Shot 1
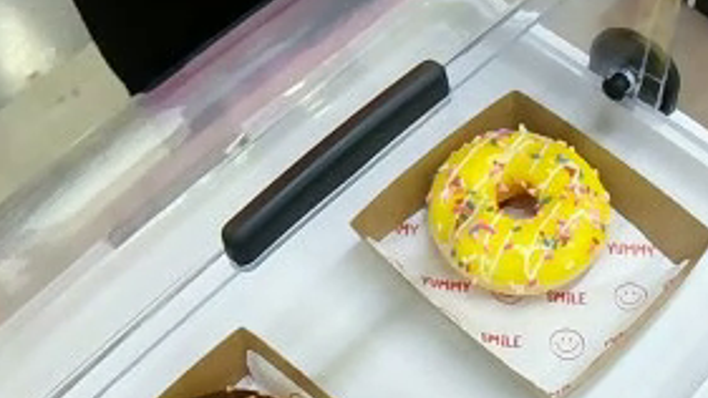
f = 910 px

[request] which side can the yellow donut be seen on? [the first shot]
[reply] right
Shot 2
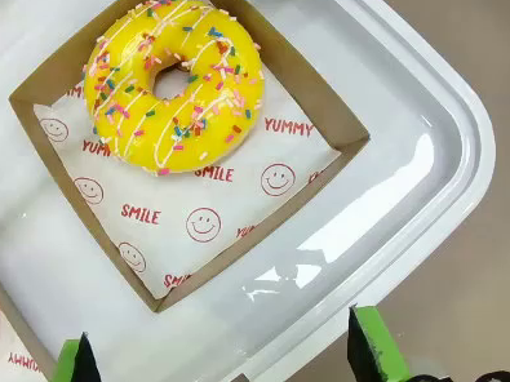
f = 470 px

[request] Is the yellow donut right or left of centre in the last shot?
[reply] left
